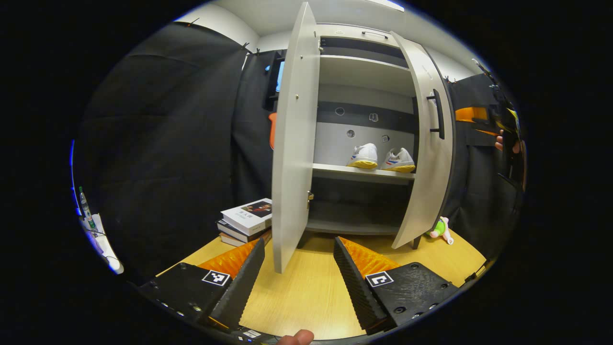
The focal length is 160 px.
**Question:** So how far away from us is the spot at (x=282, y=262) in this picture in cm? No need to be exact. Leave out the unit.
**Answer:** 26

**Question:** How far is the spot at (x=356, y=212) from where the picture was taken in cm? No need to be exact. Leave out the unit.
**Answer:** 65

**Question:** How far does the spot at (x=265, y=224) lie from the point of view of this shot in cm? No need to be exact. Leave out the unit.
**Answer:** 54

